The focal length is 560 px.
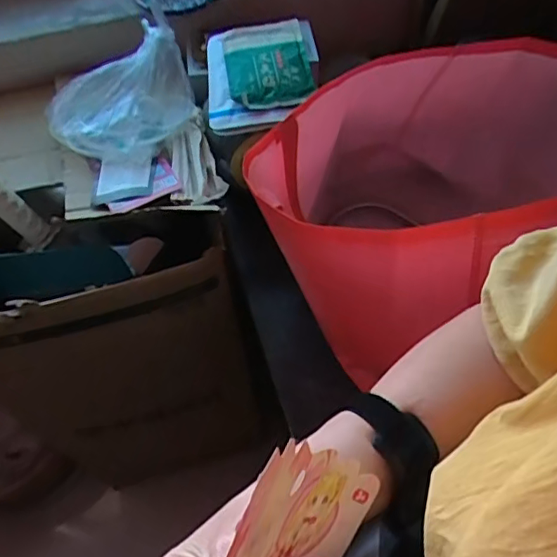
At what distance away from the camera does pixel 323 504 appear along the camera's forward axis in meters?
0.28

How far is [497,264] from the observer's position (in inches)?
14.29

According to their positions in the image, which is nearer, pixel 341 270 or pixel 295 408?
pixel 341 270

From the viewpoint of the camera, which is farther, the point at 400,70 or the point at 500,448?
the point at 400,70

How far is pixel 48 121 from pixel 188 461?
78.8 cm

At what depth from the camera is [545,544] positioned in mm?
214

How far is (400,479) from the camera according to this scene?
33.3 cm

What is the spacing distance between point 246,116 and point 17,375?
1.513 feet

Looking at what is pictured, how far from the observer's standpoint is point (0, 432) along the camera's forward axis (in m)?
1.17

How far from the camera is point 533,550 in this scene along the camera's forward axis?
0.22 meters

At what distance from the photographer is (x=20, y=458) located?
1192 mm

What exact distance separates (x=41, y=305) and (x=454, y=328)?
1.495 ft

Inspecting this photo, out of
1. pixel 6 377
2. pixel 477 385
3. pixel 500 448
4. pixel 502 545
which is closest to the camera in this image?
pixel 502 545

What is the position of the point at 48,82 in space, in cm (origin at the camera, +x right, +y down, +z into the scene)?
(-34.0, -28.9, 82.3)

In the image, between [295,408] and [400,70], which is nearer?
[400,70]

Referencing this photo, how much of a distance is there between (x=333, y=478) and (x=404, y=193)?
618 mm

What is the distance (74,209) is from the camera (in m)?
0.69

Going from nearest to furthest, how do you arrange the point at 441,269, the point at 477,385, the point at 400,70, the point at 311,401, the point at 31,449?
the point at 477,385 → the point at 441,269 → the point at 400,70 → the point at 311,401 → the point at 31,449

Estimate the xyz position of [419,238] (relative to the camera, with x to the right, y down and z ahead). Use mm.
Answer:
(110, -31, 435)

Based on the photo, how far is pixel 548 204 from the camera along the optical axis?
1.452 feet

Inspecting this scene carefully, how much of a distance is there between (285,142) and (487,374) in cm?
28.9

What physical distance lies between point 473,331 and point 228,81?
0.43 m

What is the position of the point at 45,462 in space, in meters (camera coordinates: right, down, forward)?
(-0.505, 0.398, 1.207)
